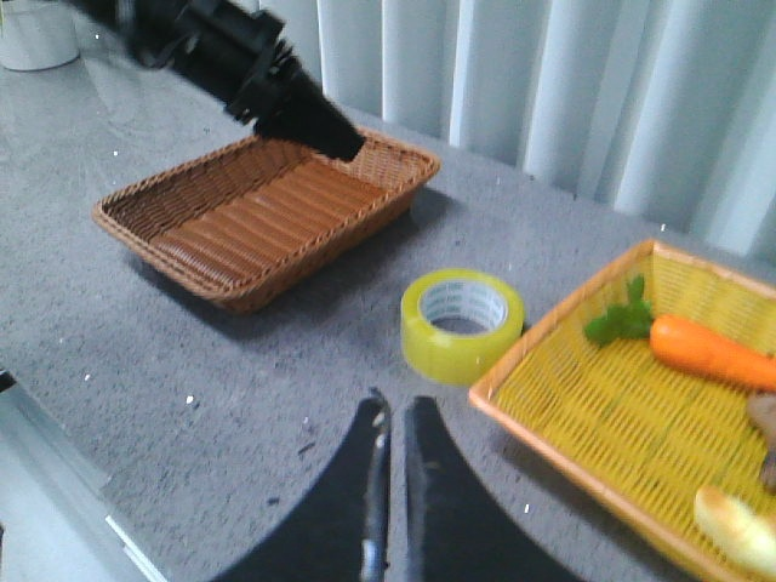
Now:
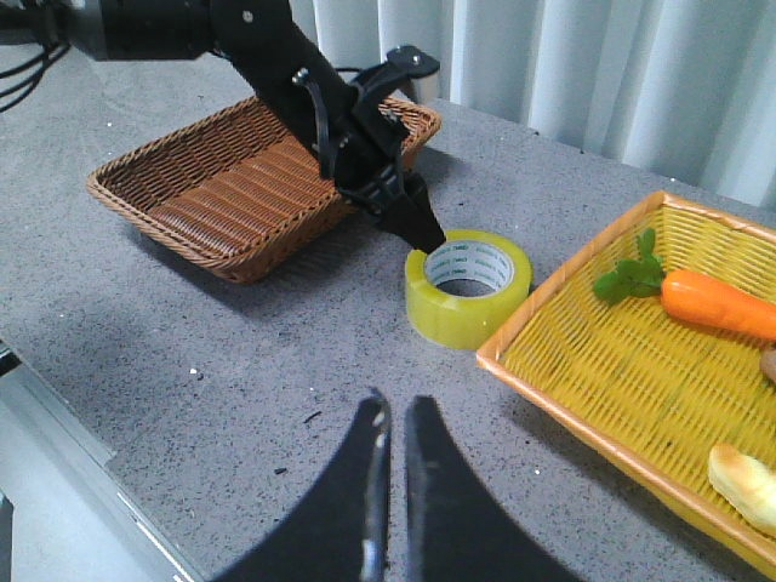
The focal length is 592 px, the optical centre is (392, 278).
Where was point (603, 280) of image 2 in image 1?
[593, 323]
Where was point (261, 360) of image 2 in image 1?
[257, 390]
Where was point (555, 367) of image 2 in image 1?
[546, 407]
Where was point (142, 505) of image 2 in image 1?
[135, 531]
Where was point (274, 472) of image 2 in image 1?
[267, 501]
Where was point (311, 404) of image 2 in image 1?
[305, 435]
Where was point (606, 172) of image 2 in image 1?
[598, 218]
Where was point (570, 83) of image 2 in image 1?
[564, 131]
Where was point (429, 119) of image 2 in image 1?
[429, 162]
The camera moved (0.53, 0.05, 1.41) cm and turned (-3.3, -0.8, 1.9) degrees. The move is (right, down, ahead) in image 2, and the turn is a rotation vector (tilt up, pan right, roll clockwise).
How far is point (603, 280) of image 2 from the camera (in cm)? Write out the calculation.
In image 1: (593, 323)
Lens distortion: small
Without the rotation = (593, 323) rotated by (3.3, 0.8, -1.9) degrees = (603, 282)
Shift in y = 282 - 280 = 2 px, too small to triangulate
Estimated depth ≈ 50.5 cm
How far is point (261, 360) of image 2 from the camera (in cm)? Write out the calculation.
In image 1: (257, 390)
Lens distortion: small
Without the rotation = (257, 390) rotated by (3.3, 0.8, -1.9) degrees = (270, 359)
Shift in x = 270 - 261 = 9 px, too small to triangulate
Estimated depth ≈ 51.1 cm
